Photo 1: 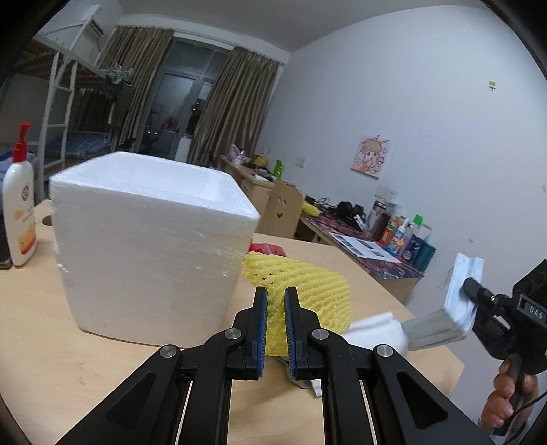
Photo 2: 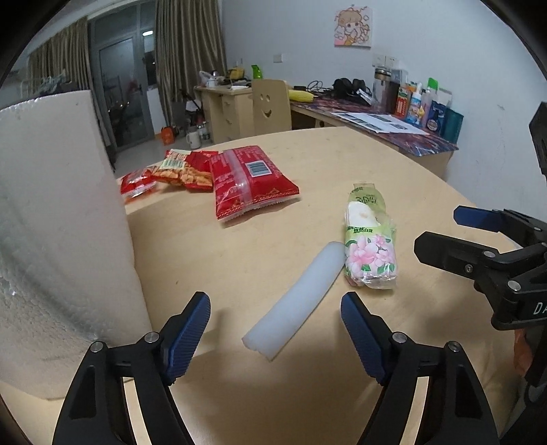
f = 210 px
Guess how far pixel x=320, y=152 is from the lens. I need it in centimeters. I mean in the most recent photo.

33.7

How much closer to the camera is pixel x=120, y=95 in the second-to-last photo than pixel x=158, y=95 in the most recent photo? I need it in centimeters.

48.6

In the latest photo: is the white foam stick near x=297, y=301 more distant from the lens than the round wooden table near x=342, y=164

No.

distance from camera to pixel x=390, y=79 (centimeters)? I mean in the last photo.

63.0

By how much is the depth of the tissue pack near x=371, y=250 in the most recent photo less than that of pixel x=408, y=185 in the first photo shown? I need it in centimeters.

93.4

